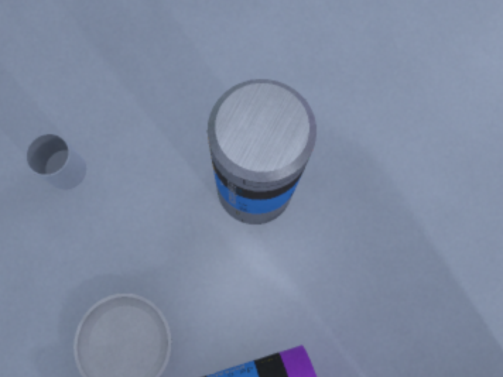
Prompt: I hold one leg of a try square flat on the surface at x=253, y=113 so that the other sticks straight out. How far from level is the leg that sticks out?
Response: About 90 degrees.

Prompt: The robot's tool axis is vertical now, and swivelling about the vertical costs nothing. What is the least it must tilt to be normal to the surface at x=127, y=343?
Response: About 0 degrees.

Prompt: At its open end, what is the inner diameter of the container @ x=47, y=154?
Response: About 1.1 inches.

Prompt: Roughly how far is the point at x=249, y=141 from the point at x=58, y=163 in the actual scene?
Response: About 7.4 inches.

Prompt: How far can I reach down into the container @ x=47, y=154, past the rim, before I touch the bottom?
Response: About 1.4 inches.

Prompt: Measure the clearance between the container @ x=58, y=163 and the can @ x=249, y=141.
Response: About 3.8 inches.

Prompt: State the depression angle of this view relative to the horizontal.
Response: About 77 degrees.

